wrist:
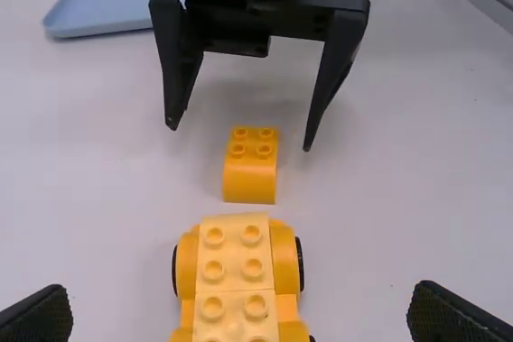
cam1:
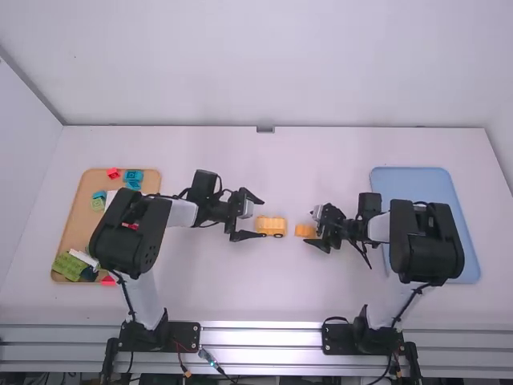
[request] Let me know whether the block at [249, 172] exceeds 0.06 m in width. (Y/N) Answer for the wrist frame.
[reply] N
